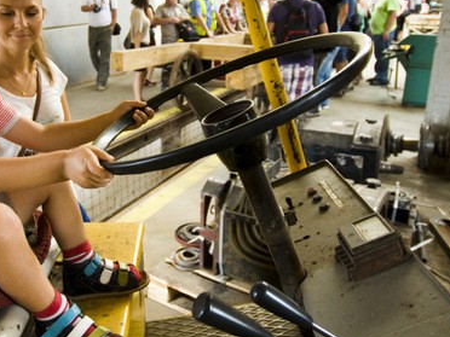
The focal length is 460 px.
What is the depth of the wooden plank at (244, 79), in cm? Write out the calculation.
Endpoints: (225, 85), (261, 73)
Actual size ~ 33.1 cm
Size in the image = sqrt((261 - 225)**2 + (85 - 73)**2) = 38 px
Depth = focal length * actual size / size in the image = 460 * 33.1 / 38 = 400.7 cm
